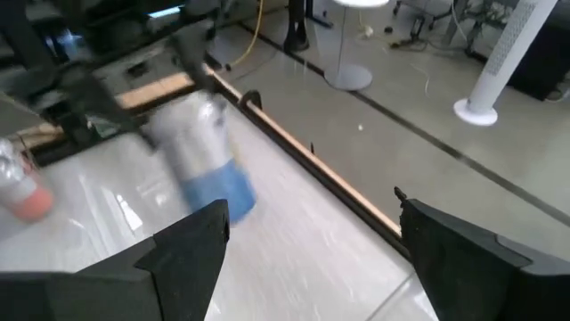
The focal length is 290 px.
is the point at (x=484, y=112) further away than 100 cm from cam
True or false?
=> true
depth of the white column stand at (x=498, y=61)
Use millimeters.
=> about 1860 mm
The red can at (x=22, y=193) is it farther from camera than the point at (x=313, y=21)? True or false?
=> false
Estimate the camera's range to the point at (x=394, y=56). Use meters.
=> about 2.796 m
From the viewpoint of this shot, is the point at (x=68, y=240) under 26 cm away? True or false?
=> false
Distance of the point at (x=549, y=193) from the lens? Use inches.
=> about 65.7 in
